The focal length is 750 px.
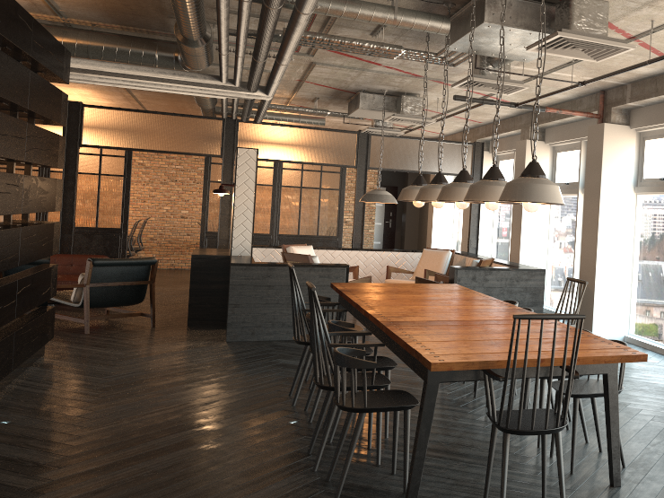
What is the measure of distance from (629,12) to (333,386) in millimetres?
3424

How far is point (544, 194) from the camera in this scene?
3.75 meters

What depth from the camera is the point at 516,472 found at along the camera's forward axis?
169 inches

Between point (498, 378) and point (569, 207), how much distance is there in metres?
7.74

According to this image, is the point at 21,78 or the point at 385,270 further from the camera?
the point at 385,270

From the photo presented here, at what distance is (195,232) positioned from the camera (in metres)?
17.6

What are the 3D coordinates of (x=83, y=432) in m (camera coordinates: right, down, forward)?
(-1.41, 1.12, 5.51)

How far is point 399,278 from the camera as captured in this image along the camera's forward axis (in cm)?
1246

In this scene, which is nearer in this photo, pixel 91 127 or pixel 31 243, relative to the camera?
pixel 31 243

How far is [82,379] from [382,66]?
14.1ft

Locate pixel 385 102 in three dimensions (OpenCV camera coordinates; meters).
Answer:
(0.71, -2.07, 11.00)

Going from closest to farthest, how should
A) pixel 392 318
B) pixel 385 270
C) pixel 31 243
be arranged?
pixel 392 318 → pixel 31 243 → pixel 385 270

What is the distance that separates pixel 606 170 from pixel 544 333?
4.84 meters

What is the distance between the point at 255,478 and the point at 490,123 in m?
9.84

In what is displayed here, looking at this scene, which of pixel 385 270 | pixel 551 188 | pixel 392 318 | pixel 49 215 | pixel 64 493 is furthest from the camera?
pixel 49 215

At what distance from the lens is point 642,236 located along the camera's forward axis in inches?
334

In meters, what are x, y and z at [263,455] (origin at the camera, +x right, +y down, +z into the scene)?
(-0.36, 1.21, 4.87)

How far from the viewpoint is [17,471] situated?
482 centimetres

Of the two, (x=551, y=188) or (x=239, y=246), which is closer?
(x=551, y=188)

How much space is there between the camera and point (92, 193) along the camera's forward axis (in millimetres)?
13670

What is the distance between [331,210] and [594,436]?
9567 millimetres

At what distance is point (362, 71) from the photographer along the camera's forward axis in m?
9.32

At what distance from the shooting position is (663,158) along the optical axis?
808cm
